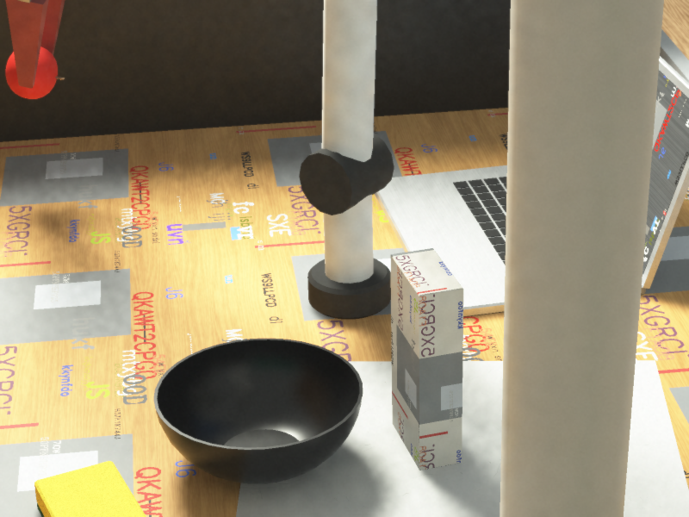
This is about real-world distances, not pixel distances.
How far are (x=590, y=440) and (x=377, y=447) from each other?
53.6 cm

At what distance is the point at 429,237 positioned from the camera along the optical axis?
6.164 feet

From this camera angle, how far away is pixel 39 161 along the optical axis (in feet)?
6.95

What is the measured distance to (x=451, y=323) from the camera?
1.43m

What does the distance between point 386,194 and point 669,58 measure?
0.41m

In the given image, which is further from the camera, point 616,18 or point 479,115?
point 479,115

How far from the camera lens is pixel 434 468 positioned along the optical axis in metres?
1.50

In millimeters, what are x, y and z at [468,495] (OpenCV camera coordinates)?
(108, 207, 1460)

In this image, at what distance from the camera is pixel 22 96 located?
1939mm

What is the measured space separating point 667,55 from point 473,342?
1.962ft

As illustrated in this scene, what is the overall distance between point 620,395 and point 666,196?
0.78 m

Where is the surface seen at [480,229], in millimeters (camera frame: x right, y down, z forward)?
(153, -33, 1893)

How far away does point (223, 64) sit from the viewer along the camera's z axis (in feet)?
7.10

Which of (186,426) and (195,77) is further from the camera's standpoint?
(195,77)

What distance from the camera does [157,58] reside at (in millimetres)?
2150

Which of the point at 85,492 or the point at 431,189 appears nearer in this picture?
the point at 85,492

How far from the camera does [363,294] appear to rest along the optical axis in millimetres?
1727
